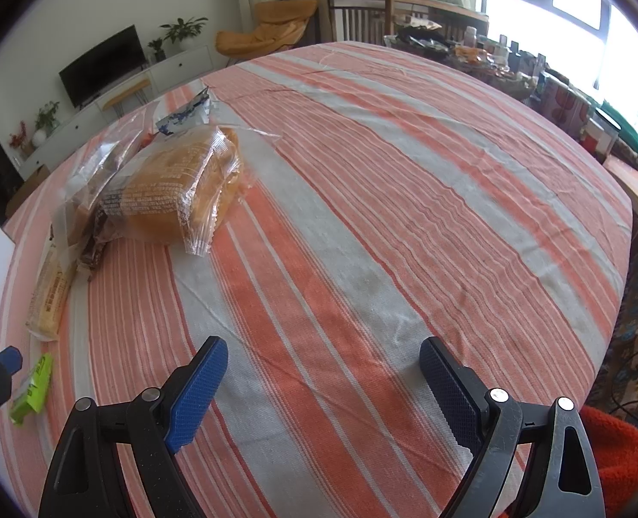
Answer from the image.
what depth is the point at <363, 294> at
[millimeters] 133 mm
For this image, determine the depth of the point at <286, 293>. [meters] 0.137 m
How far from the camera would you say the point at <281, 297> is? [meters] 0.136 m
